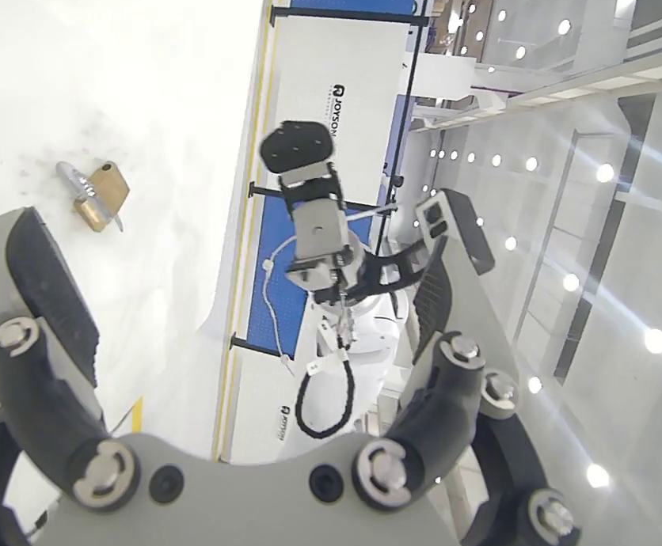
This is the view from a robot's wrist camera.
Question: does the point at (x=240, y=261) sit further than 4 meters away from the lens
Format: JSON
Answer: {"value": false}

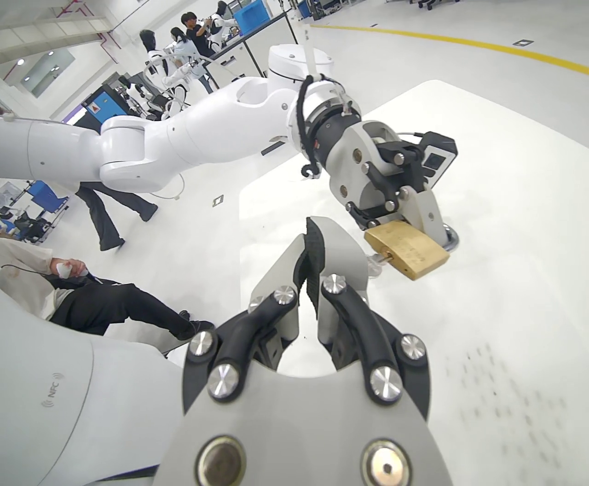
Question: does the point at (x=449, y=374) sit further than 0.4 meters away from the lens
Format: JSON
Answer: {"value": false}

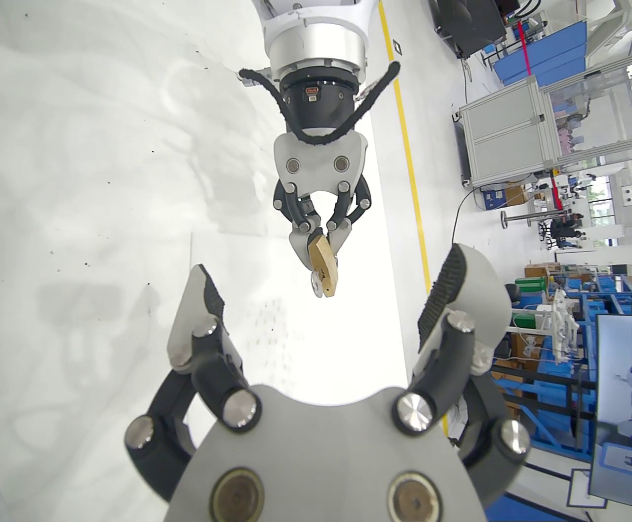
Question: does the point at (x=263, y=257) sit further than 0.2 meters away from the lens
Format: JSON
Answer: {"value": true}

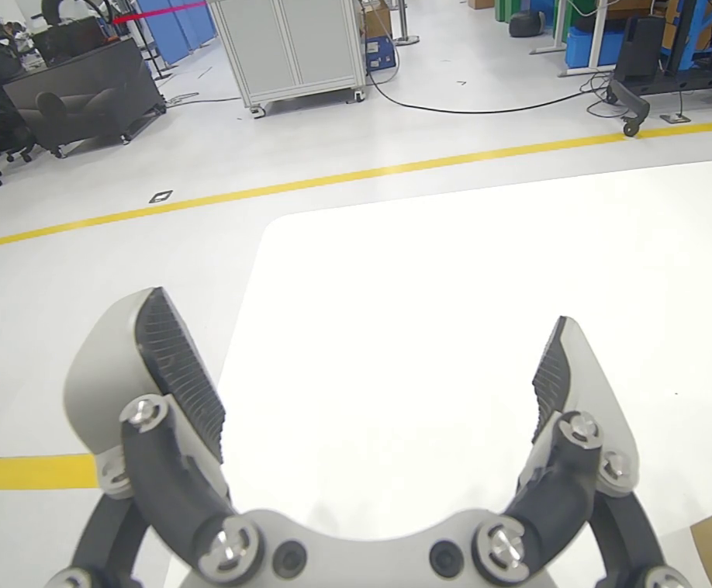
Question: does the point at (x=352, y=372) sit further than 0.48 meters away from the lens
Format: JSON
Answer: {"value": false}

